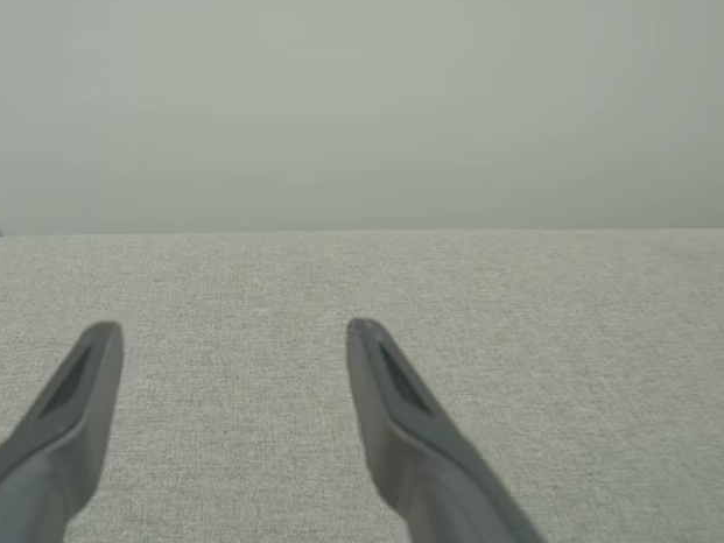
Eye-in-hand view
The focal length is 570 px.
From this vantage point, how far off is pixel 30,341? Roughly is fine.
It's 0.30 meters away.
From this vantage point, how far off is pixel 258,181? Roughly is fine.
It's 0.67 meters away.
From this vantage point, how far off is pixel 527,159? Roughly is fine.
It's 0.70 meters away.
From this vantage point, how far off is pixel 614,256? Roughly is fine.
It's 0.47 meters away.
